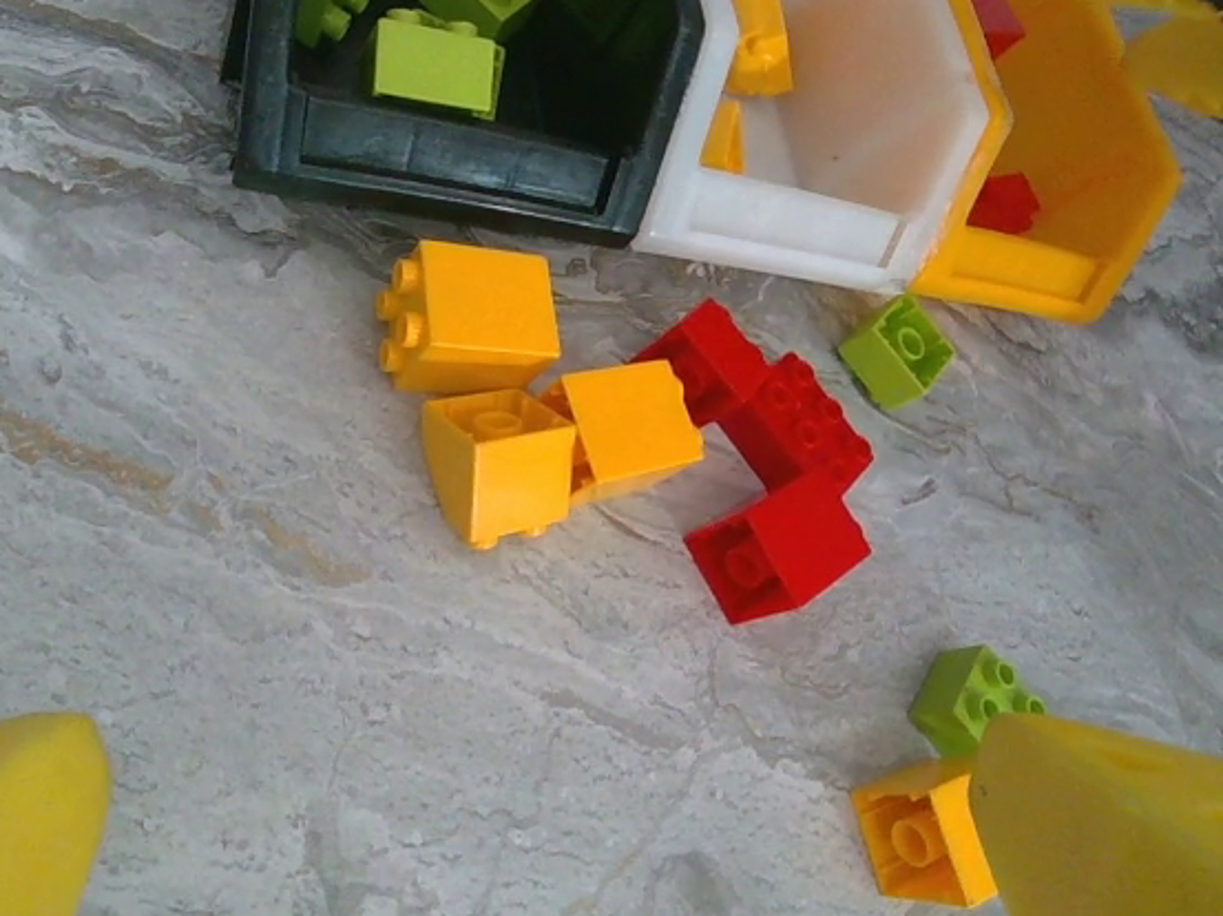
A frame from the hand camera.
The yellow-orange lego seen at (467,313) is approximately 49 mm in width.
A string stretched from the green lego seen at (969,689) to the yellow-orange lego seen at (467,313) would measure 204 mm.
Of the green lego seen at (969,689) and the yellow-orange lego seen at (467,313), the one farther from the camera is the green lego.
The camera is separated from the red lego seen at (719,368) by 265 mm.
